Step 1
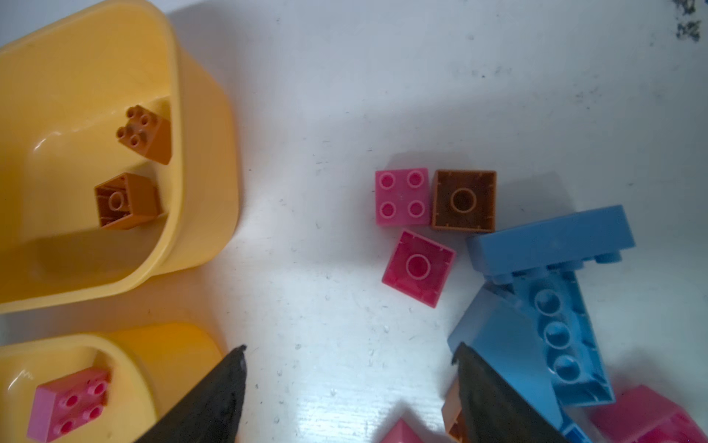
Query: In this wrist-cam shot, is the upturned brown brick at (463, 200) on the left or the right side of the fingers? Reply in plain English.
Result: I'd say right.
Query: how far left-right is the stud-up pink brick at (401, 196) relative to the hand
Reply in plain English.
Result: About 29 mm to the right.
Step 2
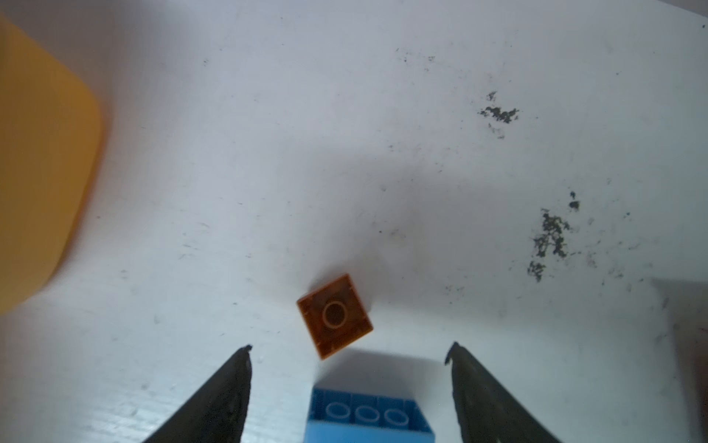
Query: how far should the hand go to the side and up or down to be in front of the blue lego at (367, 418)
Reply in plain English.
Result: That's 8 mm to the right and 67 mm down.
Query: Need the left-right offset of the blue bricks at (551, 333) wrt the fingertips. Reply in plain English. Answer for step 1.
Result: My estimate is 108 mm to the right.
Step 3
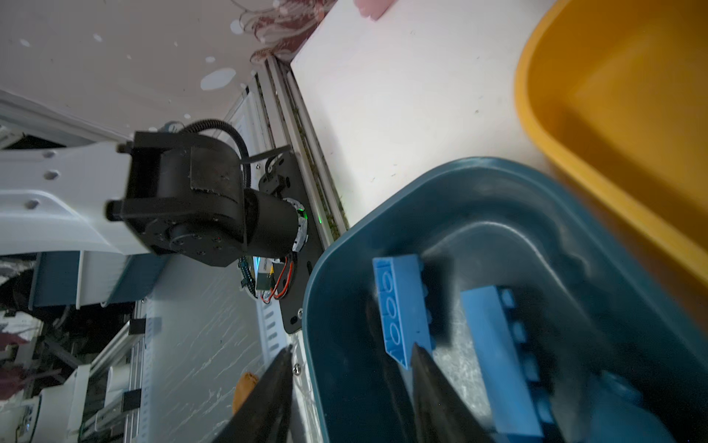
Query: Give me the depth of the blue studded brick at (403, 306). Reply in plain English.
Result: Approximately 159 mm.
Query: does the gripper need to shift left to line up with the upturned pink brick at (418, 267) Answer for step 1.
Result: No.
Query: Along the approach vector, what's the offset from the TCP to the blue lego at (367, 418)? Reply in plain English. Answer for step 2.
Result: Around 16 mm to go.
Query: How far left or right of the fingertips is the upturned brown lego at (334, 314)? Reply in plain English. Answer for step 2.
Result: 10 mm to the left, roughly.
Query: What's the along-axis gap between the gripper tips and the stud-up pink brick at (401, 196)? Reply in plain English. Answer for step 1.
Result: Approximately 77 mm.
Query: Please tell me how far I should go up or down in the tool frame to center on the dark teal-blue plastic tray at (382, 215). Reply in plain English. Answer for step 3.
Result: That's 22 mm up, gripper frame.
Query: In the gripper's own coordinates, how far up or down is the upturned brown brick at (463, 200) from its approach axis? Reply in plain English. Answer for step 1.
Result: You need 33 mm up.
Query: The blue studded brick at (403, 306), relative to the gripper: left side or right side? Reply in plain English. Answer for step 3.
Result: Right, I think.
